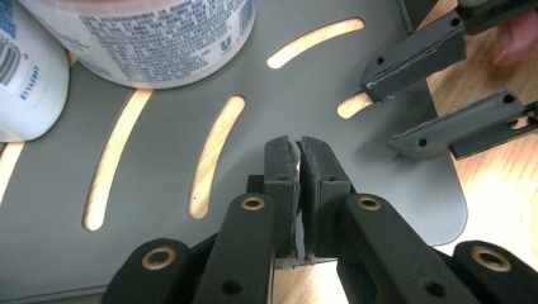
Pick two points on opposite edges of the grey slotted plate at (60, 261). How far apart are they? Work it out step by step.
True size: about 18.4 cm
Edge pixels: (15, 169), (433, 110)
Size in pixels = sqrt((433 - 15)^2 + (169 - 110)^2) = 422 px
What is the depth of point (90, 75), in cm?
12.5
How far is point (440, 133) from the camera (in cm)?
9.5
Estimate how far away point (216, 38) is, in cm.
10.8
